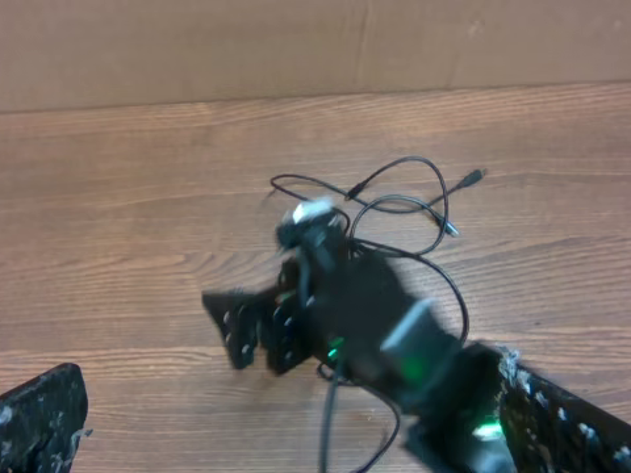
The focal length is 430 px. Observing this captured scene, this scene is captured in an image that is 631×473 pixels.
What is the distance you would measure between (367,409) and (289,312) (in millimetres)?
248

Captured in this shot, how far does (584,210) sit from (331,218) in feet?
1.481

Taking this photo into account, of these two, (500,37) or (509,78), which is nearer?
(500,37)

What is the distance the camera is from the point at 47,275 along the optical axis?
22.01 inches

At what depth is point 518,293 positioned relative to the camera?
0.559 metres

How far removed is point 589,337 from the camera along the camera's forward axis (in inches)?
21.30

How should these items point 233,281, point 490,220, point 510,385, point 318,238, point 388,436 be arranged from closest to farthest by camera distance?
1. point 510,385
2. point 318,238
3. point 388,436
4. point 233,281
5. point 490,220

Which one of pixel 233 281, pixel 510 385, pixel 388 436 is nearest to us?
pixel 510 385

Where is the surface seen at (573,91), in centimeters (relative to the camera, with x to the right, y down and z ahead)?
(40.2, -22.6, 67.9)

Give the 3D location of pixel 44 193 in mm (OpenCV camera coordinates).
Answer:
(-397, -62, 604)

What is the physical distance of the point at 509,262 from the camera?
1.887 feet

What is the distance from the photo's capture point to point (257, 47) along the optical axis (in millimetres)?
578

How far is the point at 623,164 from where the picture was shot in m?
0.632

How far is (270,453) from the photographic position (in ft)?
1.595

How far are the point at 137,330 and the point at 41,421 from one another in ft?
1.633

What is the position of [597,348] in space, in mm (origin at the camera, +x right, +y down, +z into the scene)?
(346, 138, 536)

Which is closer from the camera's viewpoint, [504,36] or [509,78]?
[504,36]

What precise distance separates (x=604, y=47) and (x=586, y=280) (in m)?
0.336

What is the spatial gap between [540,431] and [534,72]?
0.707m

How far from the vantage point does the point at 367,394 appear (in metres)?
0.511

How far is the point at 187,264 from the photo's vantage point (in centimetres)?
56.8

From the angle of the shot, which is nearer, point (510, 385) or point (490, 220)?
point (510, 385)

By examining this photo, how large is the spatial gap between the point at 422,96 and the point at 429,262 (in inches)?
10.70
